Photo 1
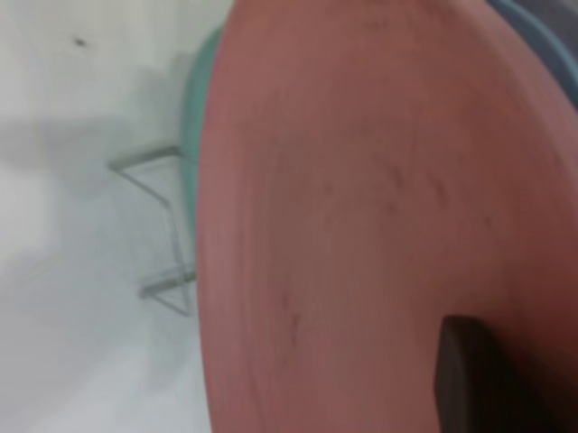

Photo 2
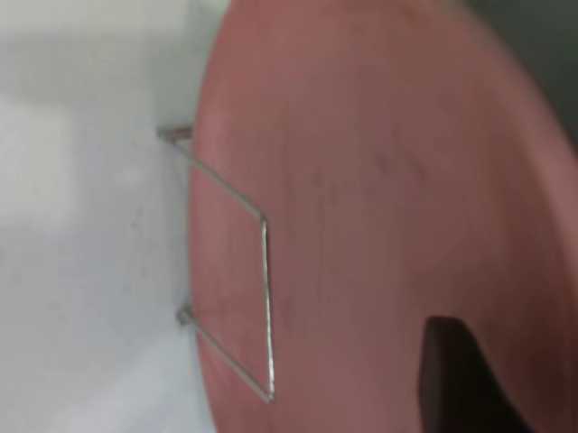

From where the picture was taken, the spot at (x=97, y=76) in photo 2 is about 226 millimeters away.
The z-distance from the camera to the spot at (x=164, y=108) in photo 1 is 352 millimeters.
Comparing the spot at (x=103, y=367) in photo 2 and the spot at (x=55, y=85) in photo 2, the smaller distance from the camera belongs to the spot at (x=55, y=85) in photo 2.
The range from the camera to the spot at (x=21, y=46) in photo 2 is 212 millimeters.
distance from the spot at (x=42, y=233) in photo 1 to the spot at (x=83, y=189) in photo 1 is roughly 34 millimeters
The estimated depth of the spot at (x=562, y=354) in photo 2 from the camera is 118 millimeters.
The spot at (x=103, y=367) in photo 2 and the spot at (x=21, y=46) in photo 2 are 141 millimeters apart.
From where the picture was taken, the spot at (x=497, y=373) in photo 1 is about 99 millimeters away.
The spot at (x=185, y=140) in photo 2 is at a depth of 246 millimeters.
